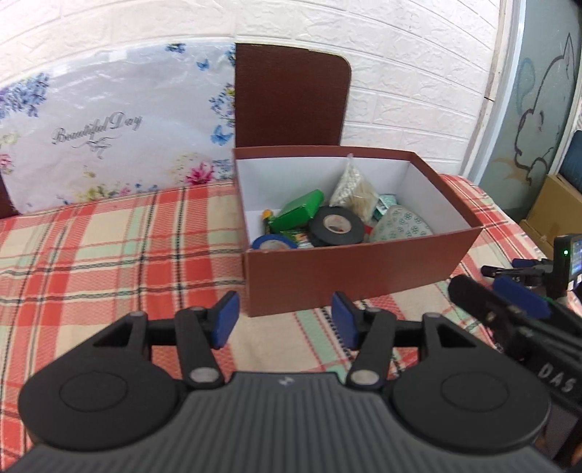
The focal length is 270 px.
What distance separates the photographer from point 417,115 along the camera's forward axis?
54.3cm

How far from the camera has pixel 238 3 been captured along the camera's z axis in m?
0.310

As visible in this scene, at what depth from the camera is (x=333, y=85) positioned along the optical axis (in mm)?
432

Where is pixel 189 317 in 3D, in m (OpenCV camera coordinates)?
(-0.034, 0.030, 0.091)

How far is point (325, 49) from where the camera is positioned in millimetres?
400

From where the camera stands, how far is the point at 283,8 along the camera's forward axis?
1.092ft

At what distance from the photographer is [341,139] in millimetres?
533

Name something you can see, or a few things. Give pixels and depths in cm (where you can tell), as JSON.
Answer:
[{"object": "brown box", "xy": [349, 277], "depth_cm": 25.9}, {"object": "cardboard carton", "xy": [553, 207]}, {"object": "black tape roll", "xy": [337, 227], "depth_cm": 34.2}, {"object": "patterned roll", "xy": [402, 227], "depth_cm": 33.6}, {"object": "plaid tablecloth", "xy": [109, 255], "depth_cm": 31.1}, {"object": "green carton", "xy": [298, 211], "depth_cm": 33.0}]

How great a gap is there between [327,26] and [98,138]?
43.6cm

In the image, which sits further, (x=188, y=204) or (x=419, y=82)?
(x=419, y=82)

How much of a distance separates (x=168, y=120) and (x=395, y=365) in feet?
1.519

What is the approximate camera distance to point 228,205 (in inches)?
16.24

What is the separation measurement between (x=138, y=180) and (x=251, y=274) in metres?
0.330

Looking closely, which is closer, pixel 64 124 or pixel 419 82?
pixel 64 124

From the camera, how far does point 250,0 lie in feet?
1.022

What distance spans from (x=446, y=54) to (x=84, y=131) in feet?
2.508

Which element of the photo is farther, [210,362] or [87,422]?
[210,362]

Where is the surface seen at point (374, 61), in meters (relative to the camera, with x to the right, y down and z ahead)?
(0.180, -0.339, 0.435)
